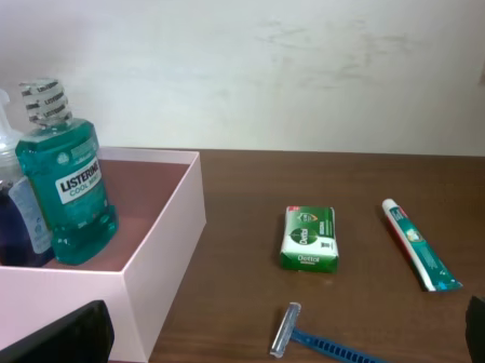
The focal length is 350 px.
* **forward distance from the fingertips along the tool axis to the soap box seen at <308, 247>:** 0.221 meters.
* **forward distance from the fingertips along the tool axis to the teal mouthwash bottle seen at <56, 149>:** 0.216 meters.
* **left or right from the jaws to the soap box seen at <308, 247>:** Right.
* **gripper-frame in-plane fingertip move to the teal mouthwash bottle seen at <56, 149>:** Left 0.195 meters / down 0.021 meters.
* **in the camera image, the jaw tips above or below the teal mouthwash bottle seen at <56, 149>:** Below.
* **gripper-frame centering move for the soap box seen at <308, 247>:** Right 0.027 meters / down 0.124 meters.
